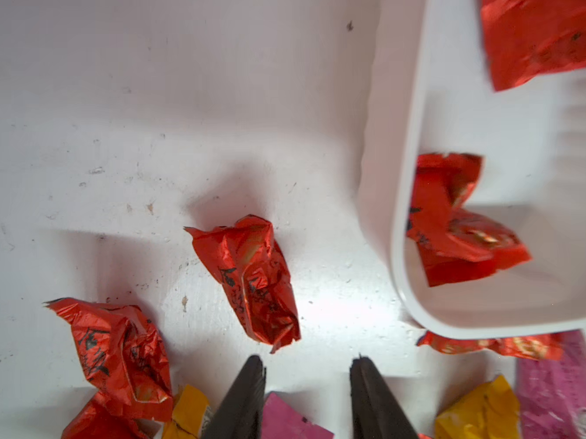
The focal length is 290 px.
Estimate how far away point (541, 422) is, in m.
0.225
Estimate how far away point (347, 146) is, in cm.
18.4
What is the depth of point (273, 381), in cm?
21.6
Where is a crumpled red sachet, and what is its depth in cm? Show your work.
Position in the image: (249, 281)
Endpoints: (224, 292), (286, 265)
Apparent span = sqrt((286 - 224)^2 + (292 - 265)^2) = 68 px
Real span: about 3.9 cm
Depth = focal length * real span / apparent span = 290 * 3.9 / 68 = 16.6 cm
